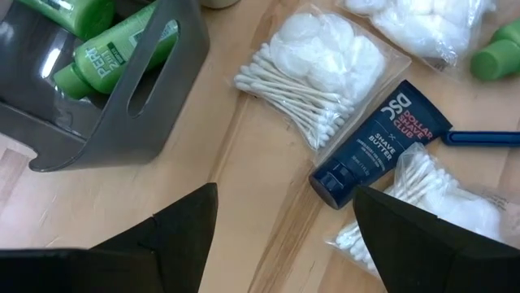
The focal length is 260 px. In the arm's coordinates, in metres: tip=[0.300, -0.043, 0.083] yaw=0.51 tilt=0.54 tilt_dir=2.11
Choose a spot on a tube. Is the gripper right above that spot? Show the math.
Tube: pixel (378, 142)
Going straight down, the gripper lands at: (279, 197)
Offset right in the image ≈ 0.062 m
Offset up in the image ≈ 0.034 m
Image right, in the arm's axes = (cos(yaw), sin(yaw)) = (cos(0.51), sin(0.51)) = (0.873, 0.488)
Image up, in the arm's axes = (-sin(yaw), cos(yaw)) = (-0.488, 0.873)
Move = offset right * image right + offset up * image up = 0.062 * (0.873, 0.488) + 0.034 * (-0.488, 0.873) = (0.038, 0.060) m
New position = tip + move = (0.300, -0.043) + (0.038, 0.060) = (0.338, 0.017) m
Length of the move = sqrt(0.038^2 + 0.060^2) = 0.071 m
Lined up (within 0.02 m)? 0.071 >= 0.02, so no
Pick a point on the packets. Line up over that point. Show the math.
Packets: pixel (326, 69)
Going straight down, the gripper lands at: (279, 197)
Offset right in the image ≈ 0.031 m
Offset up in the image ≈ 0.082 m
Image right, in the arm's axes = (cos(yaw), sin(yaw)) = (cos(0.51), sin(0.51)) = (0.873, 0.488)
Image up, in the arm's axes = (-sin(yaw), cos(yaw)) = (-0.488, 0.873)
Move = offset right * image right + offset up * image up = 0.031 * (0.873, 0.488) + 0.082 * (-0.488, 0.873) = (-0.013, 0.087) m
New position = tip + move = (0.300, -0.043) + (-0.013, 0.087) = (0.287, 0.044) m
Length of the move = sqrt((-0.013)^2 + 0.087^2) = 0.088 m
Lined up before the move (within 0.02 m)? 0.088 >= 0.02, so no
